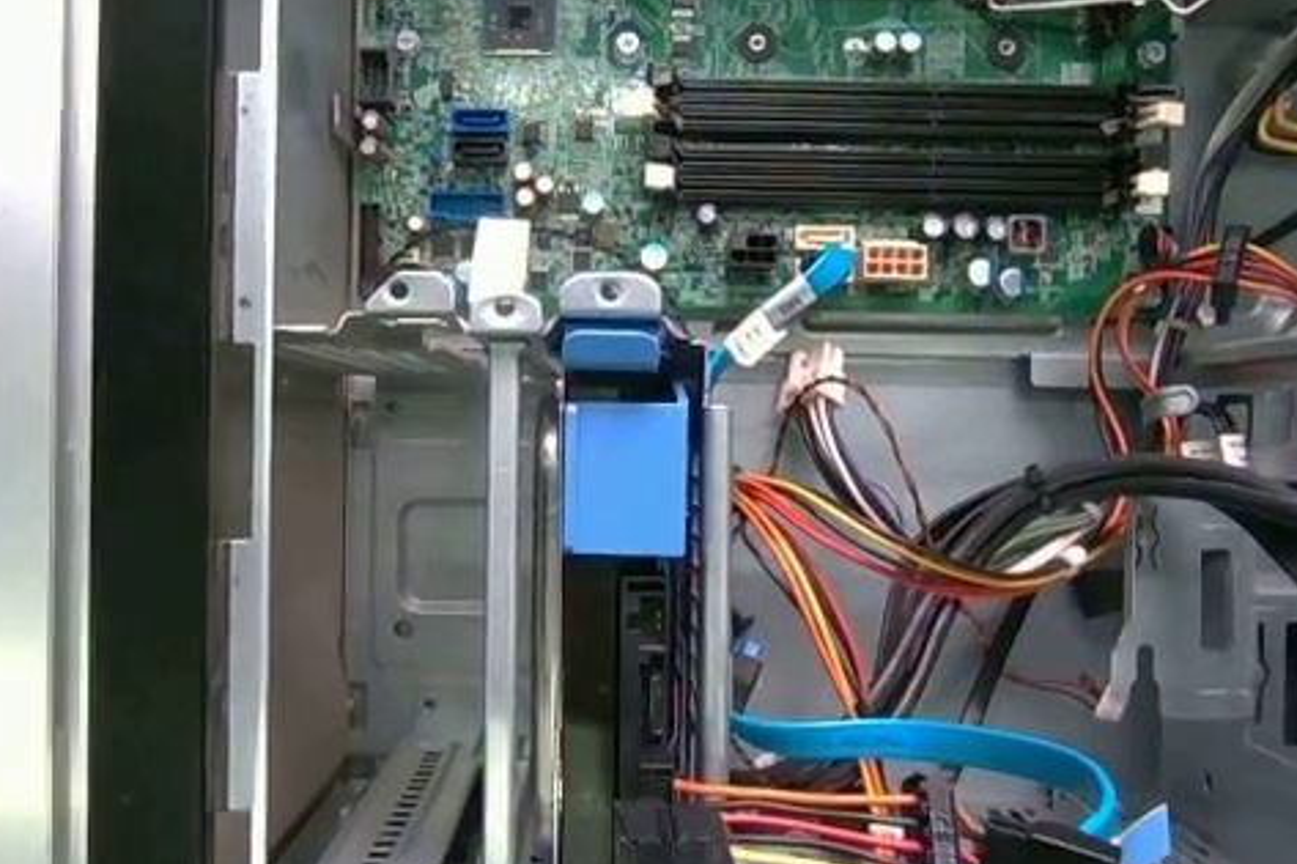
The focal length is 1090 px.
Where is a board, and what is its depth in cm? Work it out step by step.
Position in the image: (530, 17)
Opposite edges: (363, 38), (1166, 38)
Size in the image = 1166 - 363 = 803 px
Physical size ~ 24.2 cm
Distance = focal length * physical size / size in the image = 1090 * 24.2 / 803 = 32.8 cm
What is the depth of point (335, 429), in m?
0.33
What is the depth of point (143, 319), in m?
0.17
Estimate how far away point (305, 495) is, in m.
0.29
